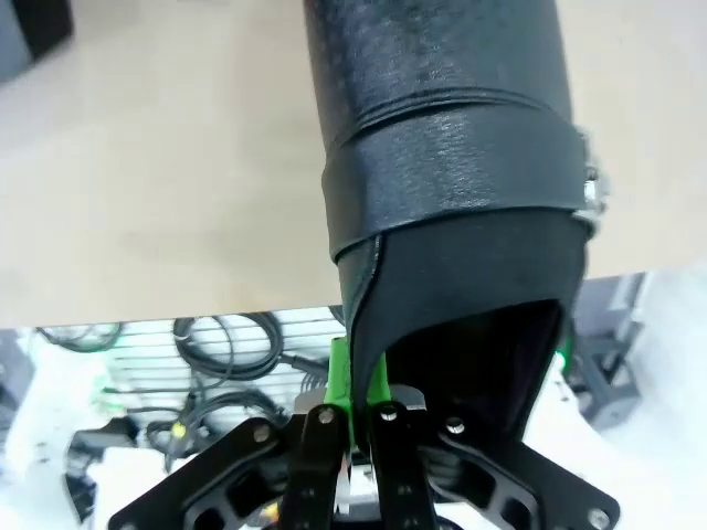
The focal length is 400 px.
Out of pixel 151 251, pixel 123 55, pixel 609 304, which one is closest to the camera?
pixel 123 55

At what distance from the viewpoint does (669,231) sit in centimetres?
37.2

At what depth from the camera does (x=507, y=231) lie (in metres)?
0.082

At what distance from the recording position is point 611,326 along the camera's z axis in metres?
1.785

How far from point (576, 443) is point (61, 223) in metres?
0.644

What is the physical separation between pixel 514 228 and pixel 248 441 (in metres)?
0.083

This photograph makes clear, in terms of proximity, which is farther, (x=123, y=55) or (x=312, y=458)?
(x=123, y=55)

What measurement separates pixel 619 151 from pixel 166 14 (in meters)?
0.413

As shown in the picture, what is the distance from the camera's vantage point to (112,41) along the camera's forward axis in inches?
9.30

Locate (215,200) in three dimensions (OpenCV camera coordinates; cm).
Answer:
(-12.1, -6.6, 33.1)

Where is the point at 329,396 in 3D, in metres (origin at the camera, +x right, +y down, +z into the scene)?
(-0.008, 0.037, 0.117)

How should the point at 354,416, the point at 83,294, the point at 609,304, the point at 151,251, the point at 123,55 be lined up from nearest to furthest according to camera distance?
the point at 354,416 → the point at 123,55 → the point at 151,251 → the point at 83,294 → the point at 609,304

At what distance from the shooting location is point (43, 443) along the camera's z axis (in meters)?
0.463

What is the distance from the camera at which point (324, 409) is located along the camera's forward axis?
0.353 ft

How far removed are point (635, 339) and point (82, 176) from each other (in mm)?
2135

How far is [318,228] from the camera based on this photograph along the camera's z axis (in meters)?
0.353

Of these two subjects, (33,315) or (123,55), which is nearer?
(123,55)

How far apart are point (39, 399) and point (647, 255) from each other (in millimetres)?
949

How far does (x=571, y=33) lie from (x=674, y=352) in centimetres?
168.8

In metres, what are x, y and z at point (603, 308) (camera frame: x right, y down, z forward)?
(1.229, 0.163, 1.712)

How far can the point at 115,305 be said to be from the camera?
394 mm

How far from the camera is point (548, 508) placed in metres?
0.068

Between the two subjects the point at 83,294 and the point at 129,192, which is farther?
the point at 83,294
